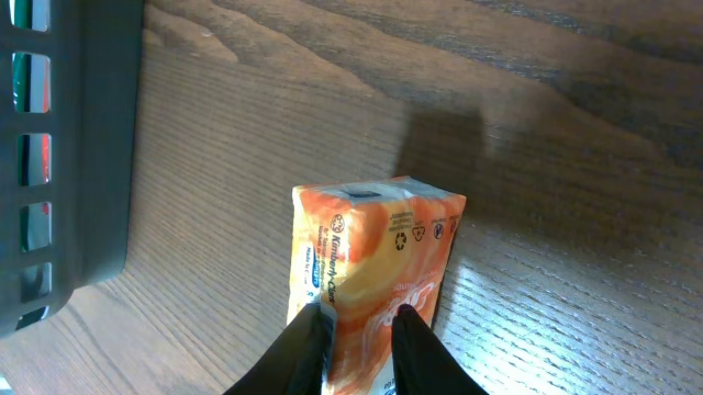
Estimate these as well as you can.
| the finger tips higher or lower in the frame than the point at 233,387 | Higher. |
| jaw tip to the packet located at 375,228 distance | 1.1 inches. |
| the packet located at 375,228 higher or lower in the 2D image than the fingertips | Higher. |
